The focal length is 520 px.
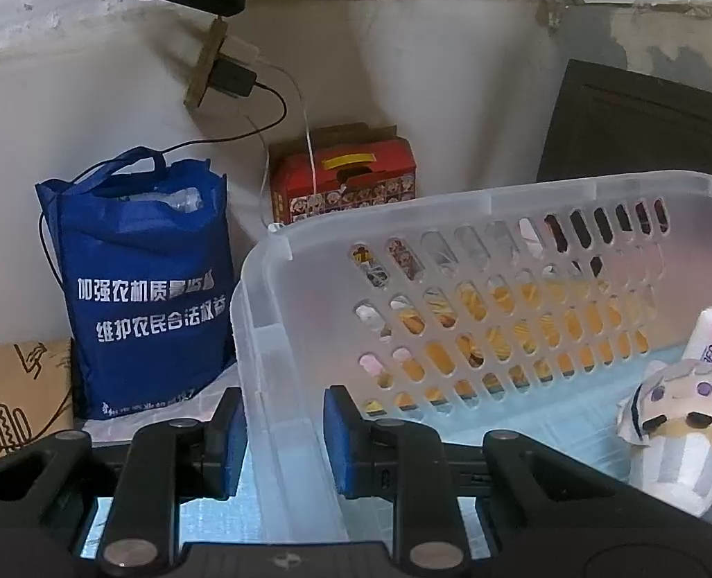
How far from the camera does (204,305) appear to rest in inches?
27.22

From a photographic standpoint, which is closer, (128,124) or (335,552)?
(335,552)

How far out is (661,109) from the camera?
0.876 metres

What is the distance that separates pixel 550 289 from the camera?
0.783 feet

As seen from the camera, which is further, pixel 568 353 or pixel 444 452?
pixel 568 353

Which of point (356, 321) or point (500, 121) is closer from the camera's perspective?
point (356, 321)

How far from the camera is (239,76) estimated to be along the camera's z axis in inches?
27.75

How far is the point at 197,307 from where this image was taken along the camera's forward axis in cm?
68.5

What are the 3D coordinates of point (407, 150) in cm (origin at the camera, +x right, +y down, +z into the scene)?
(10.0, -25.4, 92.7)

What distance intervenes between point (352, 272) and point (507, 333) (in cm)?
8.5

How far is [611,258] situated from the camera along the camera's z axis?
0.793ft

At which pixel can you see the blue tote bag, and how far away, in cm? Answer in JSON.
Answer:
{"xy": [151, 304], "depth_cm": 65.0}

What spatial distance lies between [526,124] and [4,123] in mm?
1043

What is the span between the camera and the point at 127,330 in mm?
650

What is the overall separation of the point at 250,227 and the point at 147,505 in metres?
0.820

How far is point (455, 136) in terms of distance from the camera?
1.017 m

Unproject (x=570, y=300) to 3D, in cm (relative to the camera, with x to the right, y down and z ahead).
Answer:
(10.9, 0.6, 24.4)

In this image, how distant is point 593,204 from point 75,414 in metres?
0.743
